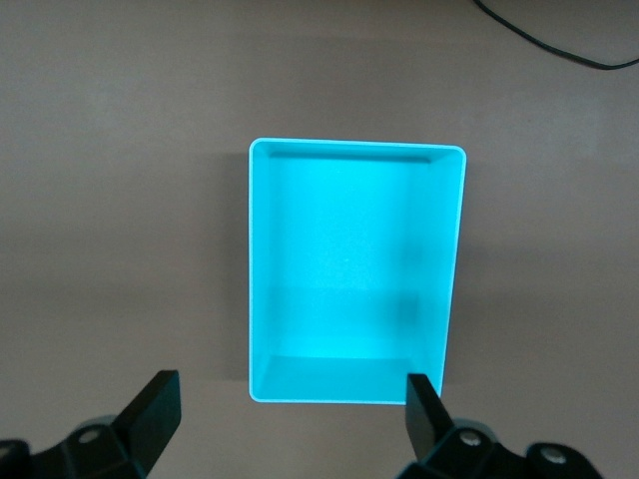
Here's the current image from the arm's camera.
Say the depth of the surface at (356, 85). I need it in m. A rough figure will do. 0.46
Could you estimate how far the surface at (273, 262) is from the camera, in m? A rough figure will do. 0.50
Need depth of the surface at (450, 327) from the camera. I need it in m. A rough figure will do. 0.52
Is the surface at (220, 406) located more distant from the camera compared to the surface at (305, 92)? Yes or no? Yes.
